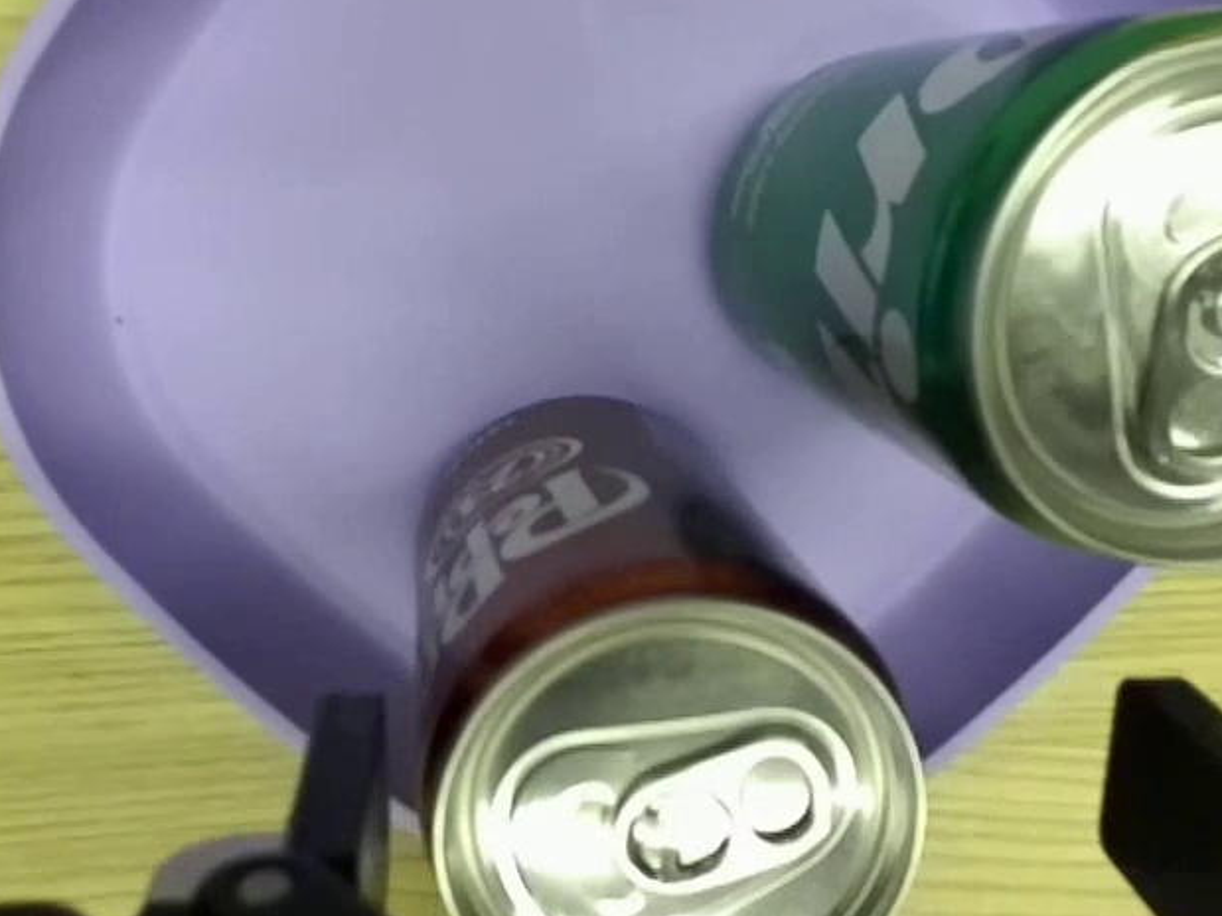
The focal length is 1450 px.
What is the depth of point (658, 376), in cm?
24.9
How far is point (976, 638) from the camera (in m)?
0.255
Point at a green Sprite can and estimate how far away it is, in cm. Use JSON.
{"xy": [1104, 241], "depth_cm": 13.9}
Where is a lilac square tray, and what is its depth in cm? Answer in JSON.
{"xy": [366, 117], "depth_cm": 23.3}
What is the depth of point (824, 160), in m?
0.185
